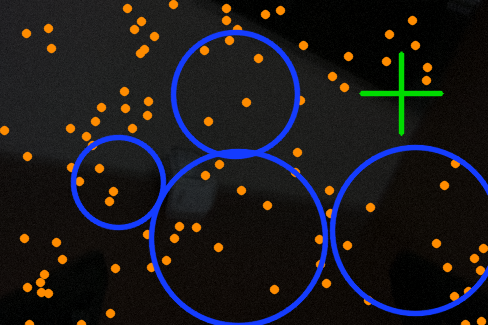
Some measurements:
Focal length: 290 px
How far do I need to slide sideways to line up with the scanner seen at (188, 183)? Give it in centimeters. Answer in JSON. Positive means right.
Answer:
{"right_cm": -10}
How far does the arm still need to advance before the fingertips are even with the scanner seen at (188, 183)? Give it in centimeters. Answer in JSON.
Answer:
{"answer_cm": 38}
